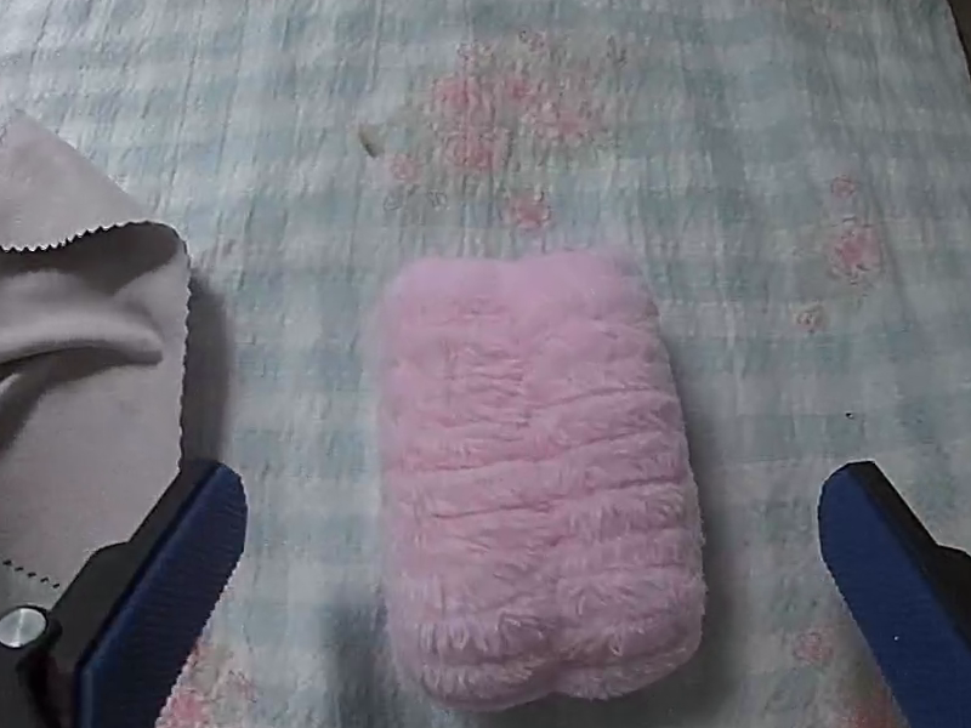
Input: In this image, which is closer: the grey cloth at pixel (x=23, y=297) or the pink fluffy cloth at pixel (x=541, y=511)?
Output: The pink fluffy cloth
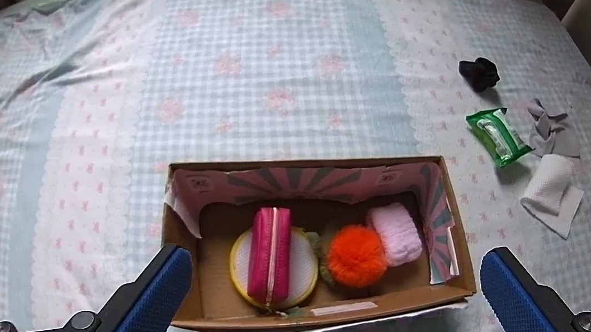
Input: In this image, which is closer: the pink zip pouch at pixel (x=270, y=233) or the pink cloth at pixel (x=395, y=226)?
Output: The pink zip pouch
